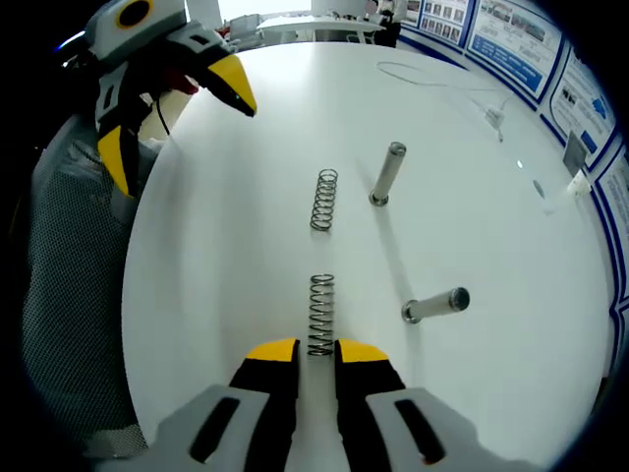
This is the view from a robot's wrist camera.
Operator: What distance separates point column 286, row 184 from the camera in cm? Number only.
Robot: 17.1
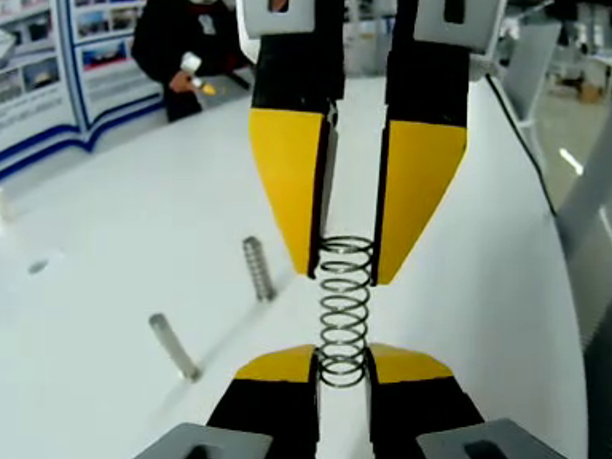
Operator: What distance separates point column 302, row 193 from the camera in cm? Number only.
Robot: 8.7
